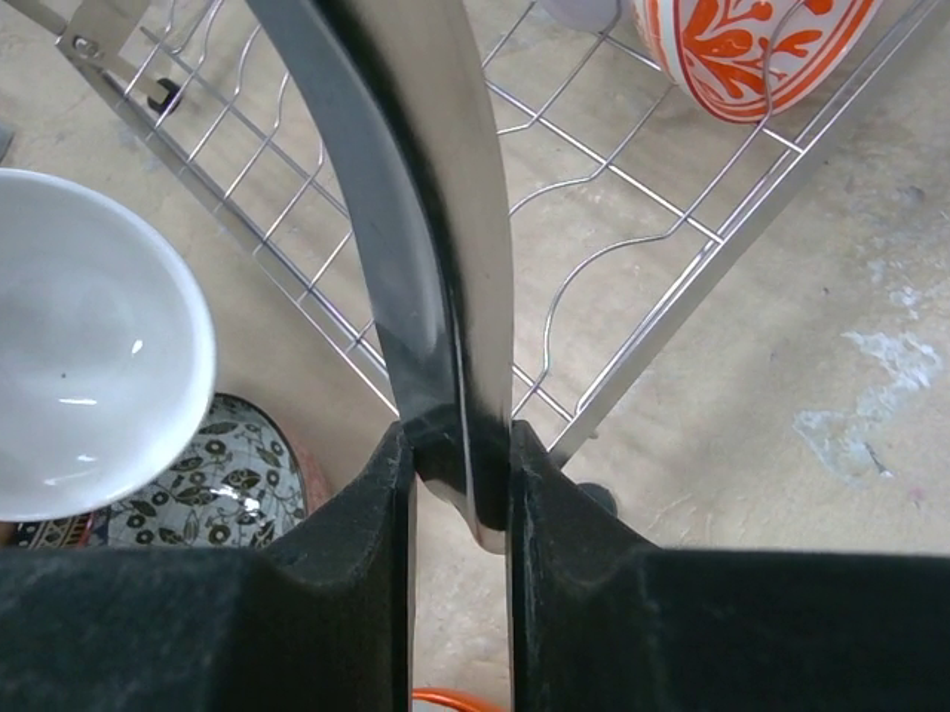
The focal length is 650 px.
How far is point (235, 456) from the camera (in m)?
0.330
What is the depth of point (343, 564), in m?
0.070
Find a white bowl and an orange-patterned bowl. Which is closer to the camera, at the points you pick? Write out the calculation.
White bowl: at (20, 310), depth ≈ 22.0 cm
Orange-patterned bowl: at (705, 36), depth ≈ 19.3 cm
Comparison: 19.3 < 22.0
Closer: orange-patterned bowl
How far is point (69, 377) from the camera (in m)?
0.233
